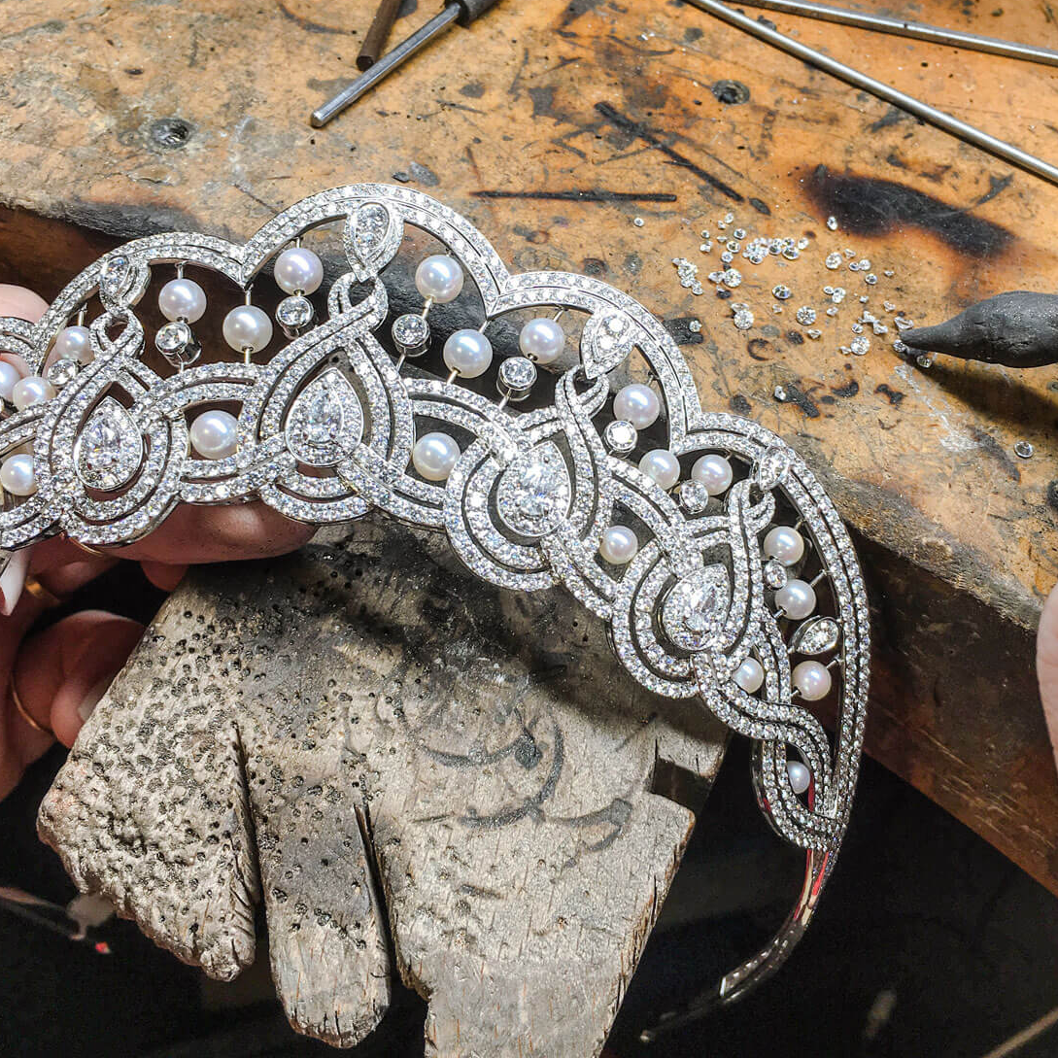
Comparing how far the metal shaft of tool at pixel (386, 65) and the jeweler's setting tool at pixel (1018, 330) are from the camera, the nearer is the jeweler's setting tool.
